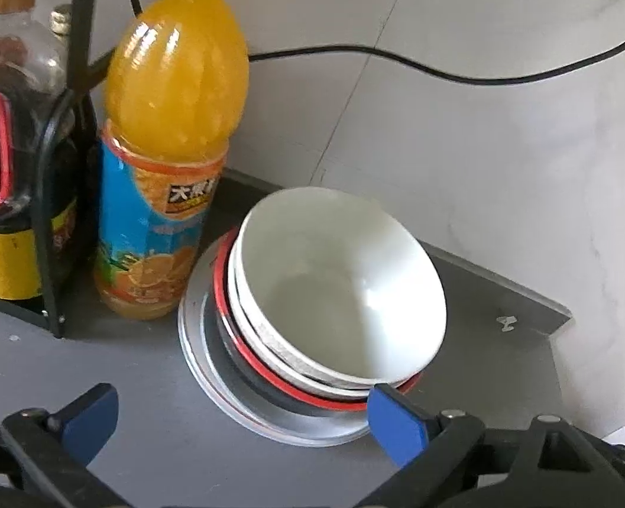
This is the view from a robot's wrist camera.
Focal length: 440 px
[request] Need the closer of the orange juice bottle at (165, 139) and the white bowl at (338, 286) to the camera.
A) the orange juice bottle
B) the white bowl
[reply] A
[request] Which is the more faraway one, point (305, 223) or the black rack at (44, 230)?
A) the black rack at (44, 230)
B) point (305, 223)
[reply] B
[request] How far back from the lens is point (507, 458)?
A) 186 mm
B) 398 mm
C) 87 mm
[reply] C
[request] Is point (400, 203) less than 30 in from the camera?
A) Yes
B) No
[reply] A
